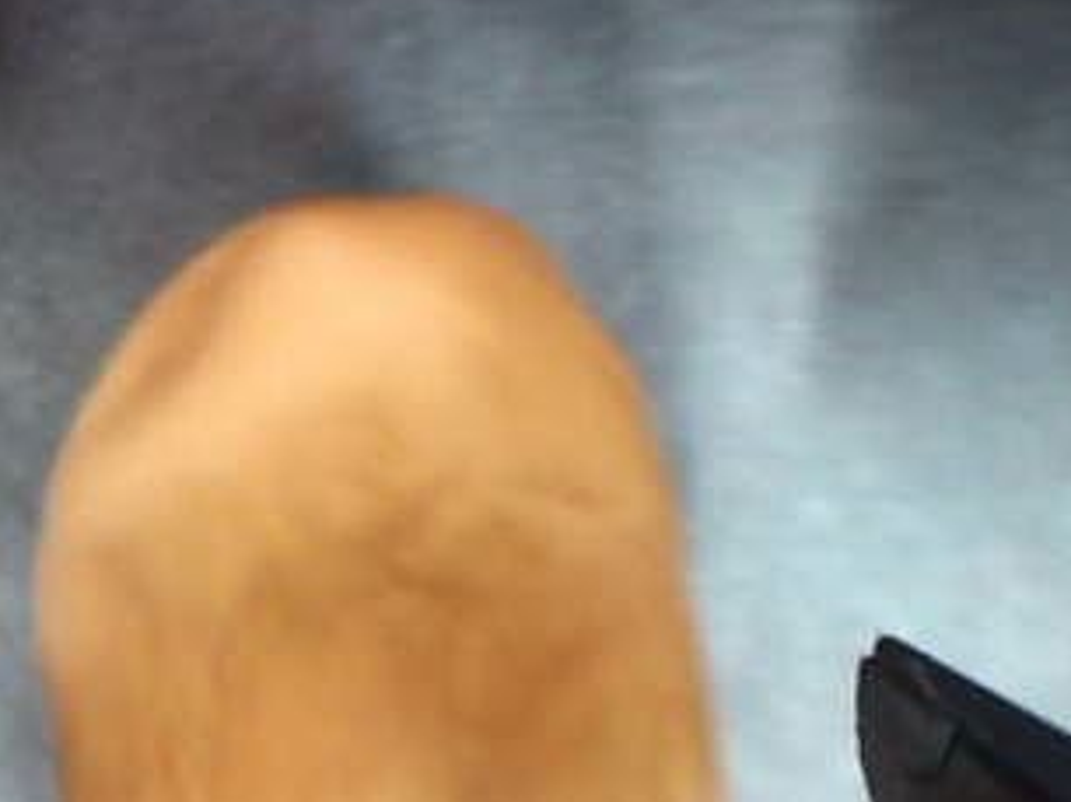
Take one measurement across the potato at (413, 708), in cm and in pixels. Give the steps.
Real size ≈ 5.4 cm
Endpoints: (58, 764), (701, 663)
Size in the image = sqrt((701 - 58)^2 + (764 - 663)^2) = 651 px
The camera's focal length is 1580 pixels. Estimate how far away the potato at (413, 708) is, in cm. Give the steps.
Depth = focal length * real size / size in the image = 1580 * 5.4 / 651 = 13.1 cm
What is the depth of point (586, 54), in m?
0.167
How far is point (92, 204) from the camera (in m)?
0.171
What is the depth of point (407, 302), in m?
0.126
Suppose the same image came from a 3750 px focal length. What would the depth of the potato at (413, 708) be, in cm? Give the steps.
Depth = focal length * real size / size in the image = 3750 * 5.4 / 651 = 31.1 cm
